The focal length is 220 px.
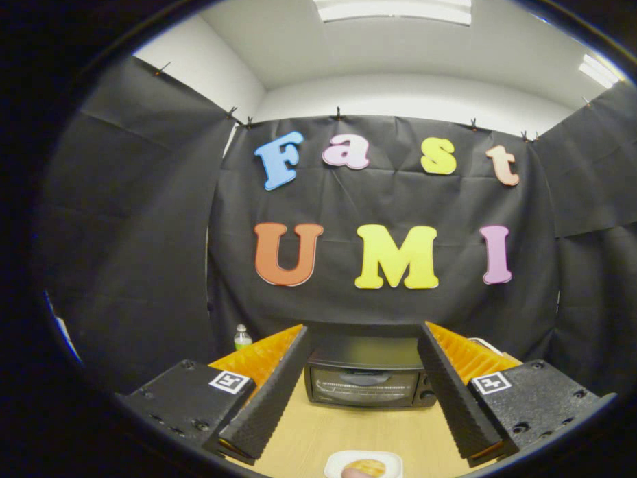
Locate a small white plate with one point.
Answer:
[336,461]

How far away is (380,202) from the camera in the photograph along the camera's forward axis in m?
0.939

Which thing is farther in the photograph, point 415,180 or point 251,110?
point 251,110

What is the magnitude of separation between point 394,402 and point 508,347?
0.753m

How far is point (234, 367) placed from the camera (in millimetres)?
88

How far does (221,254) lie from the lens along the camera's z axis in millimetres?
953

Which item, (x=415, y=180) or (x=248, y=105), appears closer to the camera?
(x=415, y=180)

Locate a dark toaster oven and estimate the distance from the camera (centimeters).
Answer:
(364, 377), 40.5 centimeters

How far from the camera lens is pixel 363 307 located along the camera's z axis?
0.833m

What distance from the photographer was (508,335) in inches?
25.33

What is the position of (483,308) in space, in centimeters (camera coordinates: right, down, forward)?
(69.4, 36.1, 71.3)

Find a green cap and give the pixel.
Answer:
[242, 337]

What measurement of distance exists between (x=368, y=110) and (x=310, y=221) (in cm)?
87.2

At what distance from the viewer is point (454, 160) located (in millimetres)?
920

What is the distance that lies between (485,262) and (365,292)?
554mm

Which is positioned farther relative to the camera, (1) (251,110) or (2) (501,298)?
(1) (251,110)

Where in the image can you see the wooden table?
[328, 428]

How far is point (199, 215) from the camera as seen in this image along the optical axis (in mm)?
903

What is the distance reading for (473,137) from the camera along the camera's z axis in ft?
3.083

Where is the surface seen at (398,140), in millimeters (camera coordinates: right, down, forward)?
(389, -596, 982)

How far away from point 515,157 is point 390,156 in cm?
83.4
